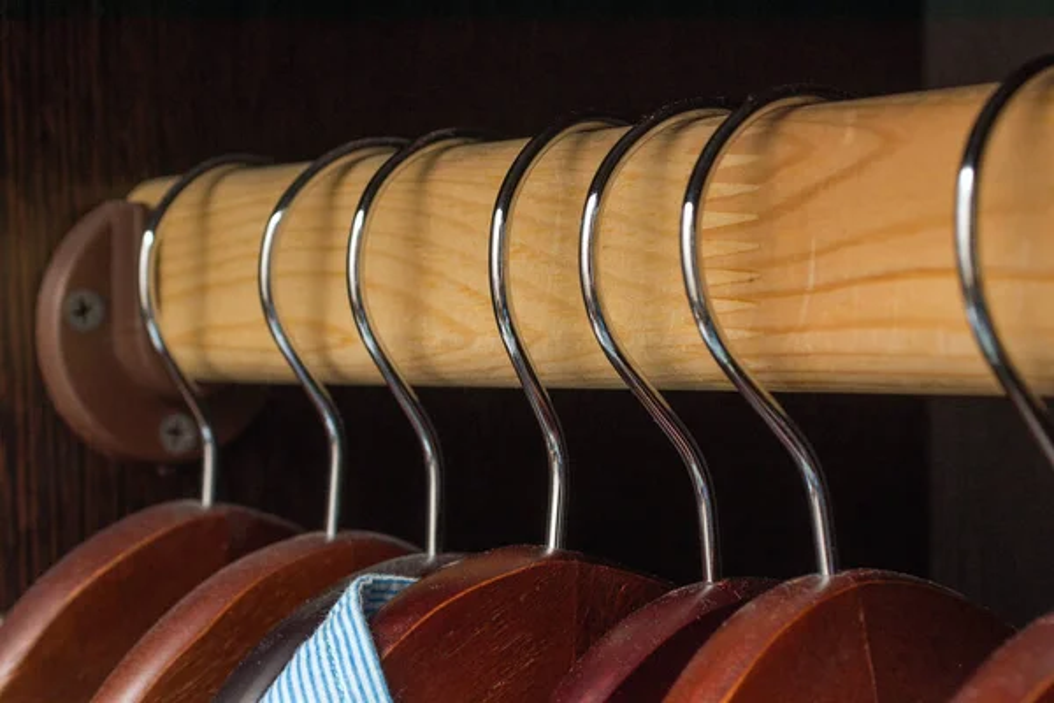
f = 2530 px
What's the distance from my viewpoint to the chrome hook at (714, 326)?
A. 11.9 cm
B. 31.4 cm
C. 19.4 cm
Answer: B.
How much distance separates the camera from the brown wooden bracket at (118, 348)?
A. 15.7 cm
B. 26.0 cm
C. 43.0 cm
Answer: C.
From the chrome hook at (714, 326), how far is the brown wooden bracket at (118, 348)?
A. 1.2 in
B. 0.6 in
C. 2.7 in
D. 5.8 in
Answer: D.
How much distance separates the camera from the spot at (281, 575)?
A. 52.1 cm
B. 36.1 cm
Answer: B.
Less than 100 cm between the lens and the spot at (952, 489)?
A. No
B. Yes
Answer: B.
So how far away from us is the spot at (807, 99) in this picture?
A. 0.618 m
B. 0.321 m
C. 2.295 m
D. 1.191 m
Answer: B.
